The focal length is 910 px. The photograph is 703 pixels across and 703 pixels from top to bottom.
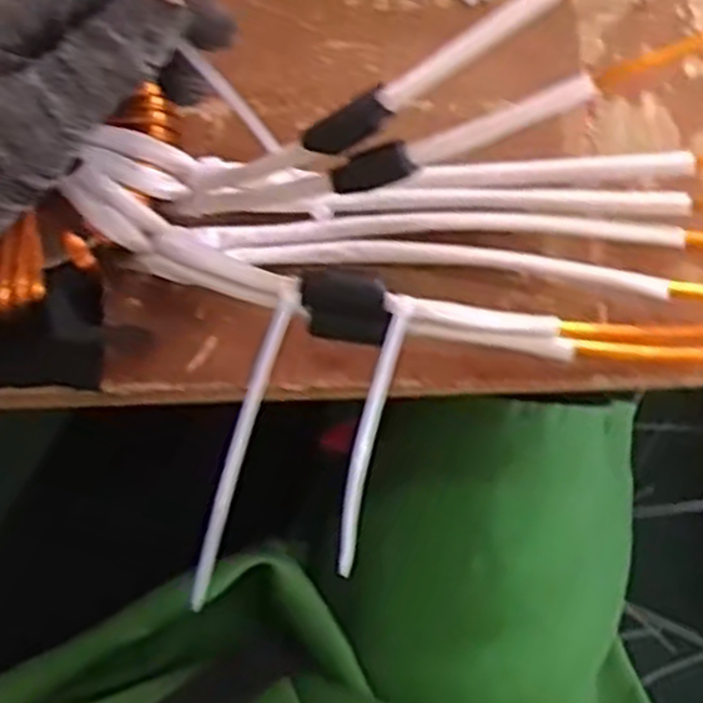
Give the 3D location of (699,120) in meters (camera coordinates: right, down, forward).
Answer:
(0.151, -0.099, 0.372)

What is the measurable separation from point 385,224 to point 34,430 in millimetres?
267

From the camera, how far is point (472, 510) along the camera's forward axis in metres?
0.488

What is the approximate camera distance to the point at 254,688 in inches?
18.21

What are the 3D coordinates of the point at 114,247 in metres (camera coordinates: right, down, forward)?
(-0.088, -0.041, 0.354)

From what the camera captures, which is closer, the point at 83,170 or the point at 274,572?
the point at 83,170

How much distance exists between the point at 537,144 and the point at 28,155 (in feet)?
0.671

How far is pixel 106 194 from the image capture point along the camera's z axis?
0.339 metres

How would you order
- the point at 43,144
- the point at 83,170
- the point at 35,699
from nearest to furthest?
the point at 43,144 → the point at 83,170 → the point at 35,699

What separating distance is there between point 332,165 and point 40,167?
98 mm

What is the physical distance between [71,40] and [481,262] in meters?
0.179

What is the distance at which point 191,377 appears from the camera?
0.377 metres

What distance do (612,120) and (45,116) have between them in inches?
9.05

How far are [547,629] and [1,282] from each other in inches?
12.44

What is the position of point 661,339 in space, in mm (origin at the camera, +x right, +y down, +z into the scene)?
(116, -5, 337)

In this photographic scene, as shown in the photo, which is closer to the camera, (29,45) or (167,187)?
(29,45)

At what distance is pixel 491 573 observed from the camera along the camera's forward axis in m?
0.483

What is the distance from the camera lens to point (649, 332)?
1.103 feet

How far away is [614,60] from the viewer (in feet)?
1.230

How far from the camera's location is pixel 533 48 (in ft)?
1.222

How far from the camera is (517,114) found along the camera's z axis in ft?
0.996

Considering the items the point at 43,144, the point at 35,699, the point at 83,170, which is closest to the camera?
the point at 43,144

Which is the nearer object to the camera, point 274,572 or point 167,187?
point 167,187
